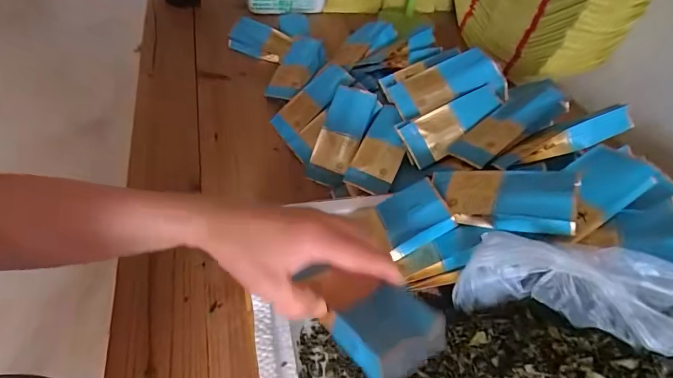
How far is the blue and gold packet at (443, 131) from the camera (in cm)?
46.0
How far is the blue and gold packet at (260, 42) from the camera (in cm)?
65.6
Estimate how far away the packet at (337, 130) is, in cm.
49.4
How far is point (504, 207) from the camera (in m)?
0.340
